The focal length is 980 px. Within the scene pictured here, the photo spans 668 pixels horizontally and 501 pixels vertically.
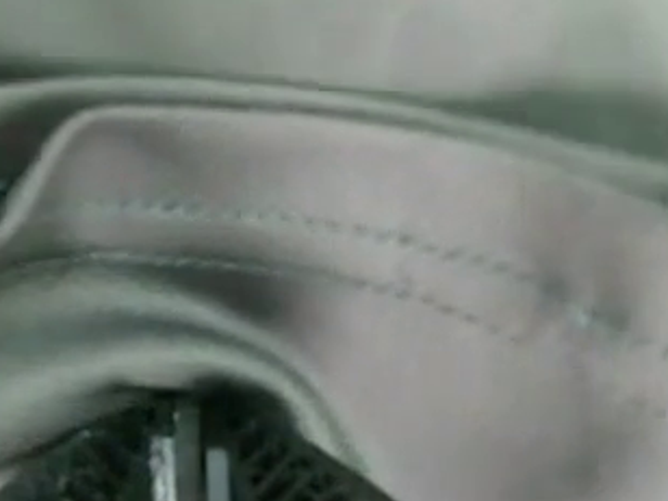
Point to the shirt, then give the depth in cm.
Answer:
[272,267], 13.4 cm

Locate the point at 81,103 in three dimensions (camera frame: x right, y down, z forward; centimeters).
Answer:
(-3.3, -1.9, 12.5)

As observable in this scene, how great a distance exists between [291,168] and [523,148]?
0.100 ft

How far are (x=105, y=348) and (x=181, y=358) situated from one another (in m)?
0.010

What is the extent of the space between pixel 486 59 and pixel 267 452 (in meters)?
0.057

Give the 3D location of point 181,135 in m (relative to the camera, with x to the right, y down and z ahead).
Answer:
(-0.020, -0.015, 0.127)

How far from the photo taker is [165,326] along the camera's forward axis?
131 millimetres

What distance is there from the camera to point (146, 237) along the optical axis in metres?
0.133

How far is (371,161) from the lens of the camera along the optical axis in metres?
0.129

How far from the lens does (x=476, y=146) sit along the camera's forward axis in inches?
5.09

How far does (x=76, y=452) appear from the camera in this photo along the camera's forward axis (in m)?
0.113

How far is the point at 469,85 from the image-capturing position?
0.128 metres

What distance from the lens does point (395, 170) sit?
130 mm

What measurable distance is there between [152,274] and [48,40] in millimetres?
34

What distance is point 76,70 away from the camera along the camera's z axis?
12.6 cm
